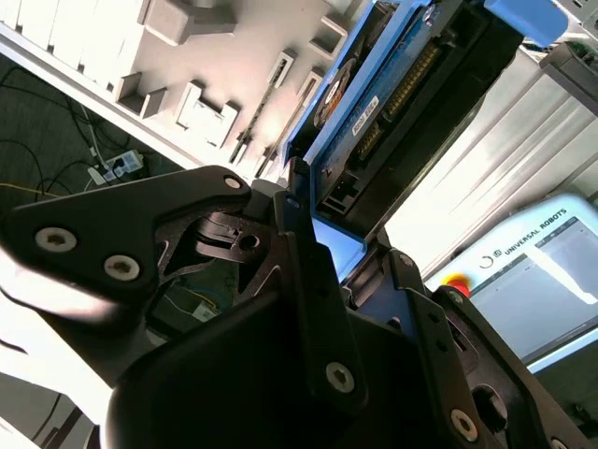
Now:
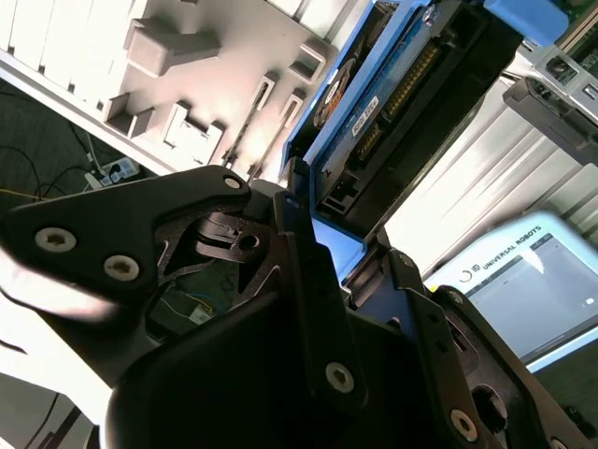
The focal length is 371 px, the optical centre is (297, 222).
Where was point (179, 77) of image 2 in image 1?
[193, 55]
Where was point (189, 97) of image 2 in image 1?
[203, 77]
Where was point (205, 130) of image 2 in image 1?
[219, 111]
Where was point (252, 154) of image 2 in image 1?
[268, 136]
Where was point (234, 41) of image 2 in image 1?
[251, 17]
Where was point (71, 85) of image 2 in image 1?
[81, 65]
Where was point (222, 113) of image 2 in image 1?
[237, 93]
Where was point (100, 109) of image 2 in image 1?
[110, 91]
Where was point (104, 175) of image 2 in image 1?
[107, 169]
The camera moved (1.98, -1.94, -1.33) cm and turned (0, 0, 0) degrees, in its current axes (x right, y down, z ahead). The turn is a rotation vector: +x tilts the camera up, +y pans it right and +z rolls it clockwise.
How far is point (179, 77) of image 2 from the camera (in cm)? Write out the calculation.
Match in image 1: (193, 55)
Lens distortion: small
Without the rotation = (193, 55) rotated by (0, 0, 0) degrees = (193, 55)
Parallax in y = 55 − 77 = -22 px
Pixels from centre = 55 − 222 = -167 px
Depth = (focal length × move down − pixels from centre × move ahead) ÷ parallax = (371 × (-1.94) − (-167) × (-1.33)) ÷ (-22) = (-719.74 − 222.11) ÷ (-22) = -941.85 ÷ (-22) = 42.8 cm
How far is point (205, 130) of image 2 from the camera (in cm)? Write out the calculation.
Match in image 1: (219, 111)
Lens distortion: small
Without the rotation = (219, 111) rotated by (0, 0, 0) degrees = (219, 111)
Parallax in y = 111 − 130 = -19 px
Pixels from centre = 111 − 222 = -111 px
Depth = (focal length × move down − pixels from centre × move ahead) ÷ parallax = (371 × (-1.94) − (-111) × (-1.33)) ÷ (-19) = (-719.74 − 147.63) ÷ (-19) = -867.37 ÷ (-19) = 45.7 cm
